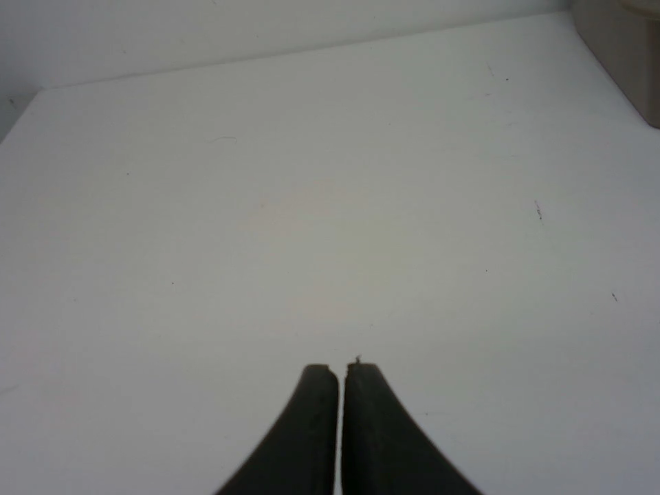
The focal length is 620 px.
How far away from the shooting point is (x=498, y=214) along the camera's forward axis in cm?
36.2

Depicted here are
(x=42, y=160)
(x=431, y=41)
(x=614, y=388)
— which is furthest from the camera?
(x=431, y=41)

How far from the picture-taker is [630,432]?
0.253 m

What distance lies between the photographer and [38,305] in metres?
0.360

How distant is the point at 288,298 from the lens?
1.101ft

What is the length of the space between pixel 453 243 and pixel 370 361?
0.093m

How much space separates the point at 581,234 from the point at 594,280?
35 millimetres

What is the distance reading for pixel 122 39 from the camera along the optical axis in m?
0.552

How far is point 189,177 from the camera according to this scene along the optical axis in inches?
17.22

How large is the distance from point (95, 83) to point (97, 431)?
0.385 meters

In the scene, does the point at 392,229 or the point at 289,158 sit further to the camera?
the point at 289,158

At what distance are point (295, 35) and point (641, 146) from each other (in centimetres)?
30.4

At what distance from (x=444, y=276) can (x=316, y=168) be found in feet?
0.443

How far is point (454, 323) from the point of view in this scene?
1.006ft

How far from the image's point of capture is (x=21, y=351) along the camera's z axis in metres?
0.334

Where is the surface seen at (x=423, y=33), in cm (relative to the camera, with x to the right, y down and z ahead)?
(8.2, -19.0, 55.4)

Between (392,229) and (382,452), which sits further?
(392,229)

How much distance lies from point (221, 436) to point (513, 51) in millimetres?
385

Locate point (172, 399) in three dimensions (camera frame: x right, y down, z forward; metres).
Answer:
(-0.075, 0.073, 0.296)

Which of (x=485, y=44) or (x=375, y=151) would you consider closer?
(x=375, y=151)

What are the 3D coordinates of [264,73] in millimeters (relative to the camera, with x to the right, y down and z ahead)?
(-57, -151, 540)

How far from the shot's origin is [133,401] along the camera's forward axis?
0.299 metres

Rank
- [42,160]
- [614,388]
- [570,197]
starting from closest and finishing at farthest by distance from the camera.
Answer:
[614,388] < [570,197] < [42,160]
